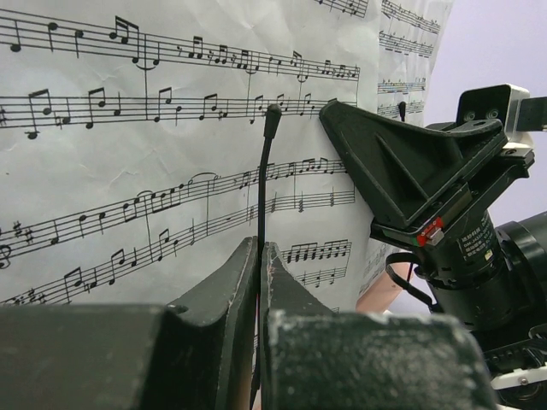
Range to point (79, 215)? 113 millimetres
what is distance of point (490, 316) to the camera 244 millimetres
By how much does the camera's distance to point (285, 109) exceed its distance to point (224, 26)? 39 millimetres
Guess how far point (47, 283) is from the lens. 113 millimetres
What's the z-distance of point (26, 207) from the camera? 101 millimetres
